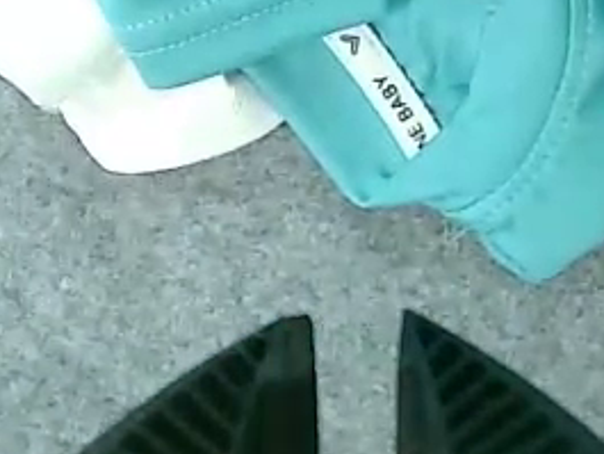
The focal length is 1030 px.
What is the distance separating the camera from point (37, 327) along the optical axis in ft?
0.90

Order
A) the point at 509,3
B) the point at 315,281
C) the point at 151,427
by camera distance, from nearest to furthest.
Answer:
the point at 151,427, the point at 509,3, the point at 315,281

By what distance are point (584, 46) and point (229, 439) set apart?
0.14 metres

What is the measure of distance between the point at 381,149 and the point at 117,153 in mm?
63

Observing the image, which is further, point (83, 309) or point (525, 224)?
point (83, 309)

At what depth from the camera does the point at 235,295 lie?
25.8 cm

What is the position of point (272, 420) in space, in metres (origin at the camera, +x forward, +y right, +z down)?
(0.121, -0.003, 0.022)

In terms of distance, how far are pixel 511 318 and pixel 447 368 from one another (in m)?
0.12

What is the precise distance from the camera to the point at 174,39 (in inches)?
8.72

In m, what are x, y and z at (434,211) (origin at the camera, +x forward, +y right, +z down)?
(0.242, 0.031, -0.004)

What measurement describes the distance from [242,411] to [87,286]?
0.531 feet

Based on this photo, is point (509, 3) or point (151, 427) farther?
point (509, 3)

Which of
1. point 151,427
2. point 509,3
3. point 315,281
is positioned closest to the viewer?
point 151,427

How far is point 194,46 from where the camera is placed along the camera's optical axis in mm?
222

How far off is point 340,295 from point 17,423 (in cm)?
9.5

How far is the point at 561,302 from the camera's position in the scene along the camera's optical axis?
236mm

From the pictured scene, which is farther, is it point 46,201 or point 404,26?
point 46,201

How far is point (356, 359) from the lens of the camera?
0.25 metres

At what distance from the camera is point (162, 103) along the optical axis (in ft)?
0.77

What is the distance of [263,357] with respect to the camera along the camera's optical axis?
0.12 m

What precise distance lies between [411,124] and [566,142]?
3.6 centimetres

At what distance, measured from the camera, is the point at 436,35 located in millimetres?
228

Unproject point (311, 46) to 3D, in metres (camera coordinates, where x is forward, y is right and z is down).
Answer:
(0.231, 0.002, -0.041)
